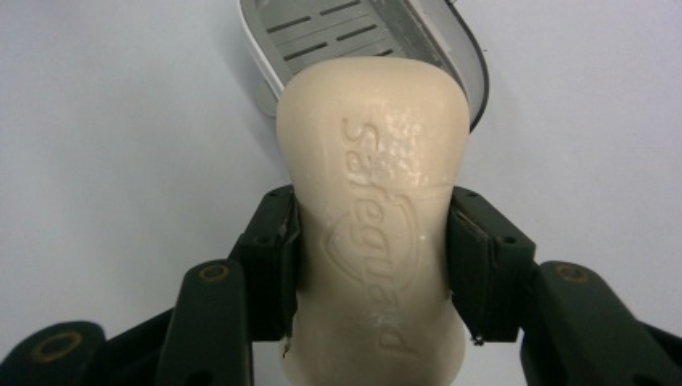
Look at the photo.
### In this photo, does point (423, 283) lie less than 0.04 m from the point the shot was taken from?
No.

### Give the depth of point (306, 86) relative to the camera. Round it.
~0.08 m.

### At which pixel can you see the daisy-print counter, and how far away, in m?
Not in the image.

